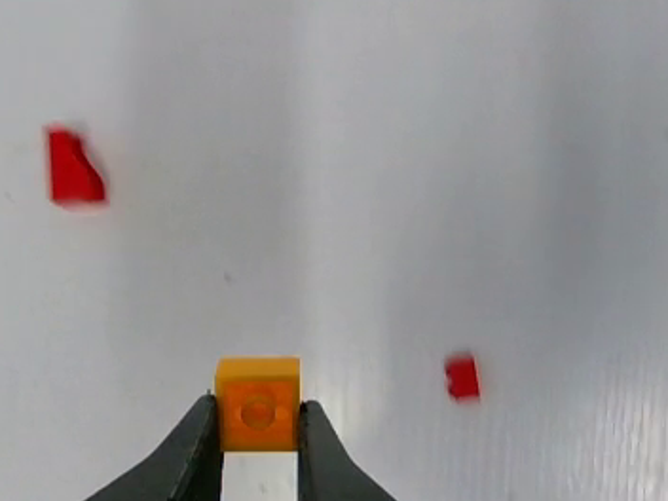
If this photo were mirrored by mistake, on which side of the red wedge lego @ (74,166) would the tiny red lego @ (460,374) appear, right or left? left
Working up from the photo's lower edge, would the red wedge lego @ (74,166) be met sooner than the tiny orange lego @ (259,403)? no
Of the red wedge lego @ (74,166) or the tiny red lego @ (460,374), which would a left-moving sweep hit last? the red wedge lego
Rebuilding this photo as paper cutout layers, should the tiny orange lego @ (259,403) be placed in front of the tiny red lego @ (460,374)? yes
